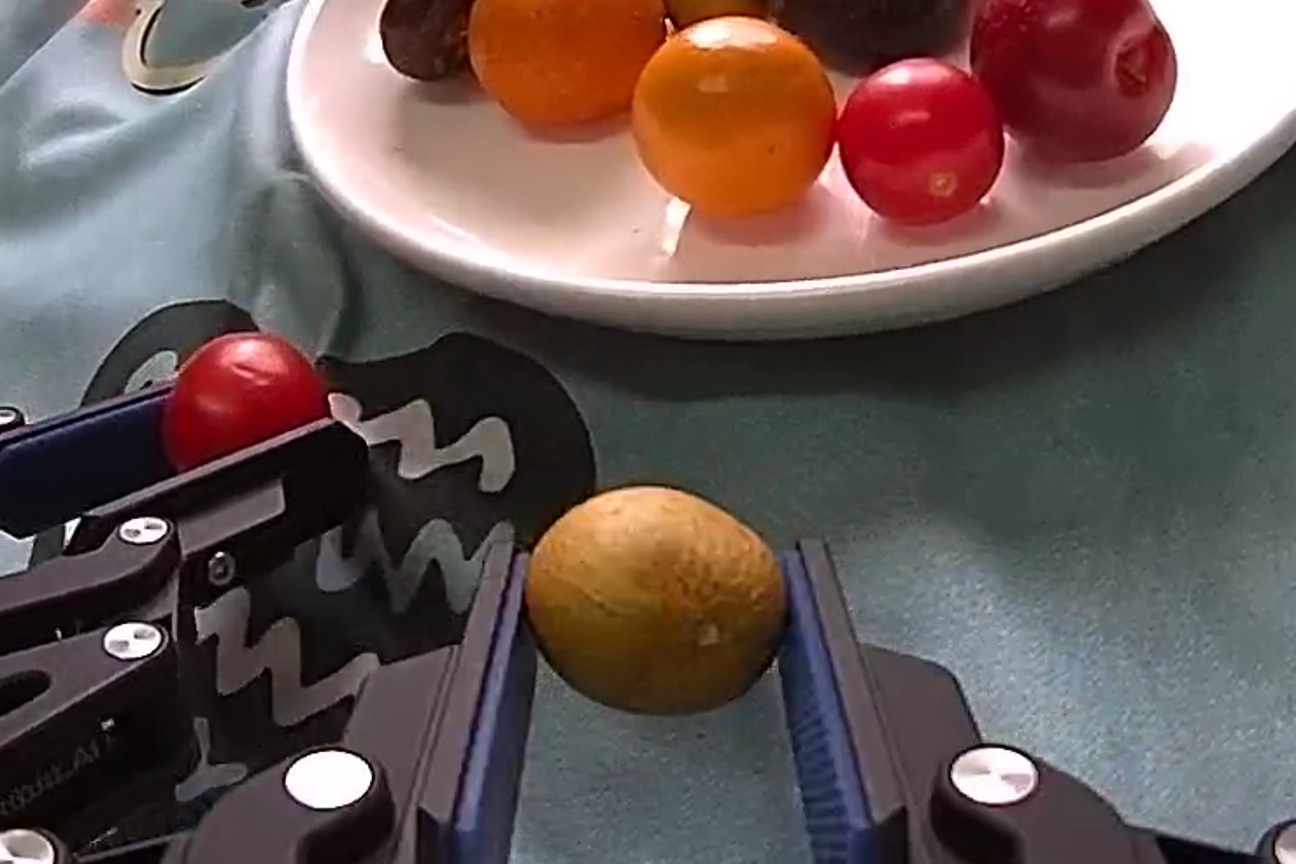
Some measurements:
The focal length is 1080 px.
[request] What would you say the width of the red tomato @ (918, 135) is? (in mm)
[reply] It's about 29 millimeters across.
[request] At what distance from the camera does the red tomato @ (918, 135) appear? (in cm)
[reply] The depth is 18.1 centimeters.
